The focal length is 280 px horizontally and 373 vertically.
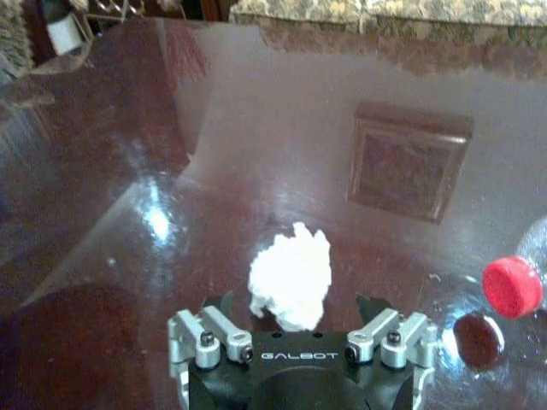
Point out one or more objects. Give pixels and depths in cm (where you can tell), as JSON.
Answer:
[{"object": "red cap", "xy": [511, 286]}, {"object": "square inlay", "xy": [408, 161], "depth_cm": 36.9}, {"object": "wad", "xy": [291, 273]}]

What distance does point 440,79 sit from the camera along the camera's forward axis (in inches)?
19.71

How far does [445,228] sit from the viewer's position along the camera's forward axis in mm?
300

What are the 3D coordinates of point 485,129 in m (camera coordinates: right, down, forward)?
(0.303, -0.087, 0.401)

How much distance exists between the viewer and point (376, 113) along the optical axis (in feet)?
1.458

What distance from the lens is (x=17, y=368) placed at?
23.8 cm

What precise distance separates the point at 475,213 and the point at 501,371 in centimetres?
14.0

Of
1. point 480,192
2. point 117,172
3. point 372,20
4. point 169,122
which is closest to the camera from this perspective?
point 480,192

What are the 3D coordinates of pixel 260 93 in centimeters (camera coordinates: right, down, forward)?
(-3.0, -15.9, 50.7)

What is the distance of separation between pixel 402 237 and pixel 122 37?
80.8cm

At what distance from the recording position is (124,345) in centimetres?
24.4

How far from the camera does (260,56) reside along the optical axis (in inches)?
24.11

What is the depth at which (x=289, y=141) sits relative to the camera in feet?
1.354

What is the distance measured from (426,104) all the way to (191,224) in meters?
0.392

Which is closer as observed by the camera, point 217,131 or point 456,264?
point 456,264

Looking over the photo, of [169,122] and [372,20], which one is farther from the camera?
[372,20]

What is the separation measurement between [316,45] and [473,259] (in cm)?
49.1

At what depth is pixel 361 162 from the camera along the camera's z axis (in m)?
0.374
